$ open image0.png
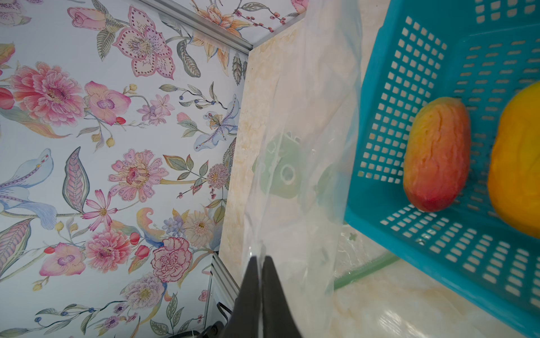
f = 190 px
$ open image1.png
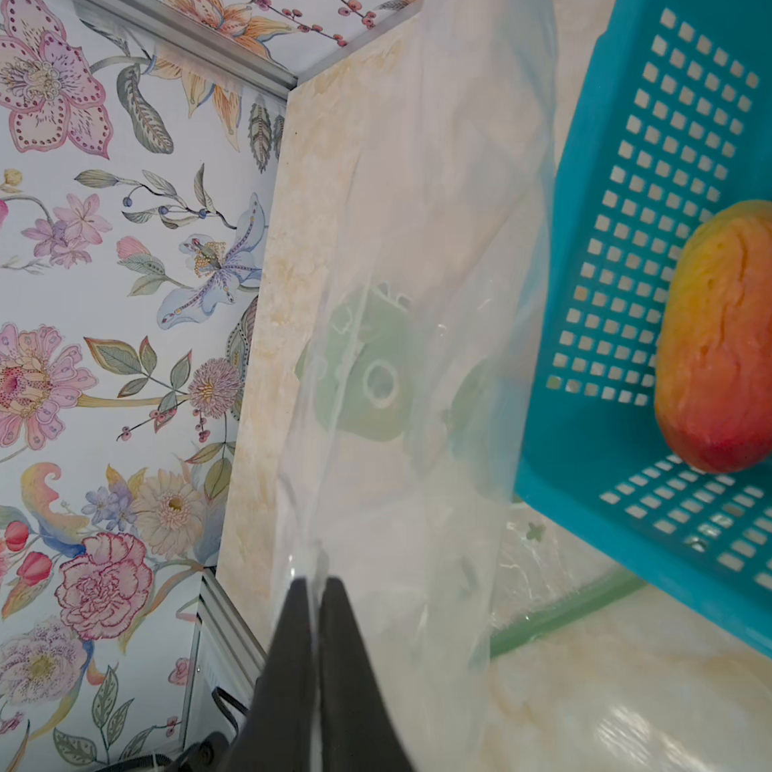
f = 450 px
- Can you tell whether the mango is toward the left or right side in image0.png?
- right
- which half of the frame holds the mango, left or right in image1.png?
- right
